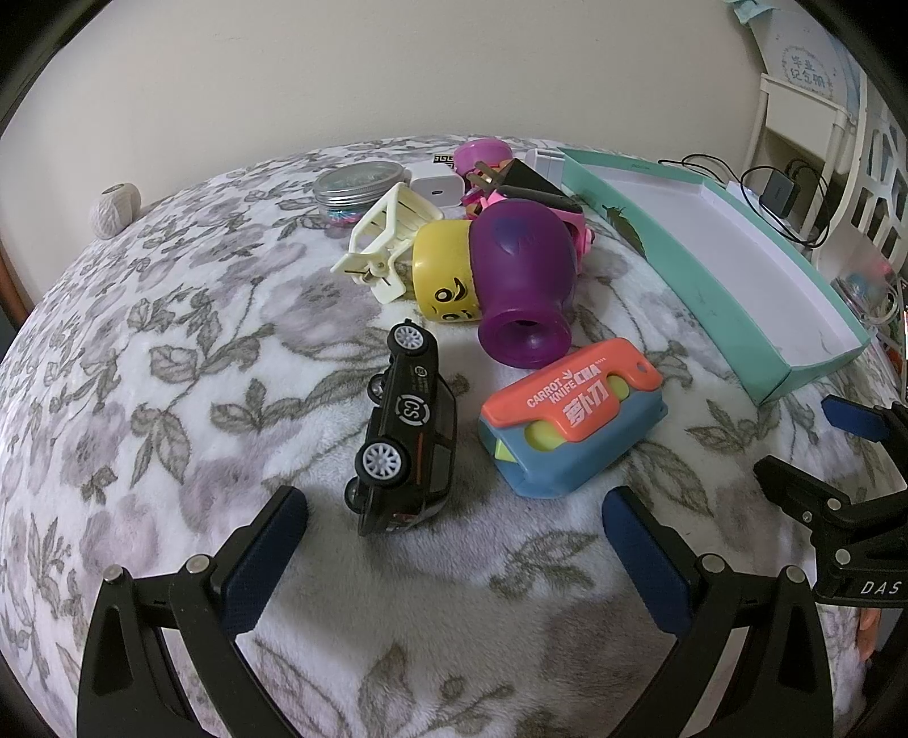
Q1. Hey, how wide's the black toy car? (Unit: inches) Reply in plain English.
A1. Somewhere near 1.0 inches.

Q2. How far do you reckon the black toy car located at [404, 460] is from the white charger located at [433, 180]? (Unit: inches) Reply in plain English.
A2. Somewhere around 8.5 inches.

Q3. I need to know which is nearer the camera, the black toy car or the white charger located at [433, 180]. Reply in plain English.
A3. The black toy car, it seems.

